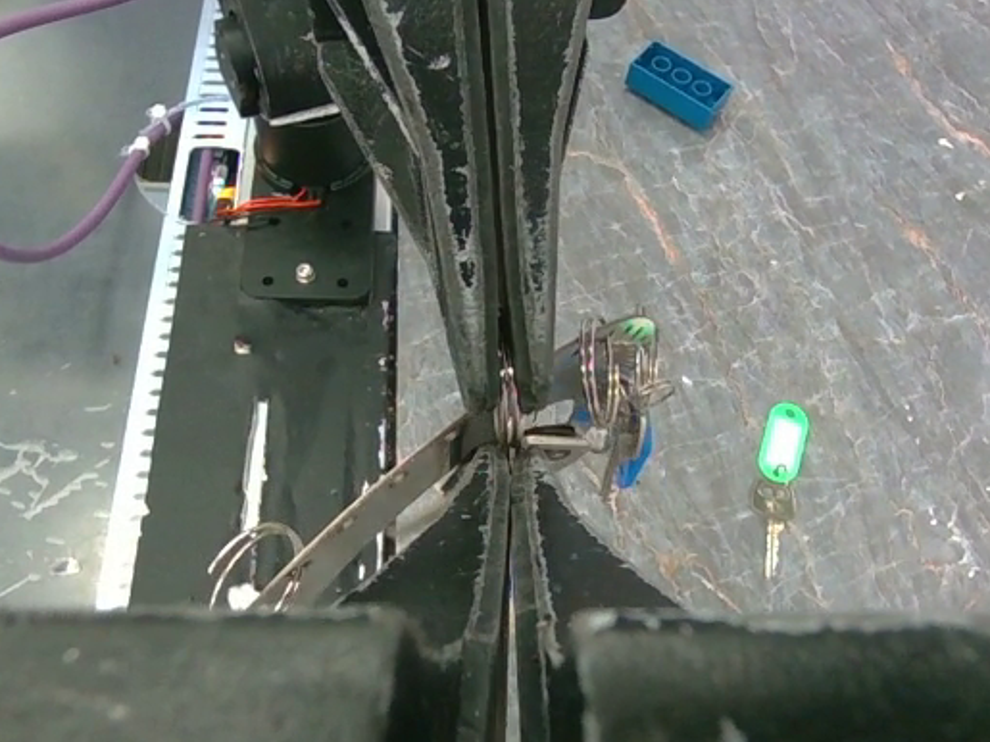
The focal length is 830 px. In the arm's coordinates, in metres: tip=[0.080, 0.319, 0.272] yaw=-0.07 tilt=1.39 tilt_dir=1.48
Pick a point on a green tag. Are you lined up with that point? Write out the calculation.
Green tag: pixel (787, 421)
Where the gripper would land, going straight down: (511, 461)
Offset right in the picture ≈ 0.182 m
Offset up in the picture ≈ 0.138 m
Picture right, in the arm's axes = (cos(yaw), sin(yaw)) = (cos(-0.07), sin(-0.07)) = (0.998, -0.070)
Picture up, in the arm's axes = (-sin(yaw), cos(yaw)) = (0.070, 0.998)
Move = offset right × picture right + offset up × picture up = 0.182 × (0.998, -0.070) + 0.138 × (0.070, 0.998) = (0.191, 0.125) m
Goal = tip + move = (0.080, 0.319) + (0.191, 0.125) = (0.271, 0.444) m
Distance to move = √(0.191² + 0.125²) = 0.228 m
Lined up (within 0.02 m)? 0.228 ≥ 0.02, so no
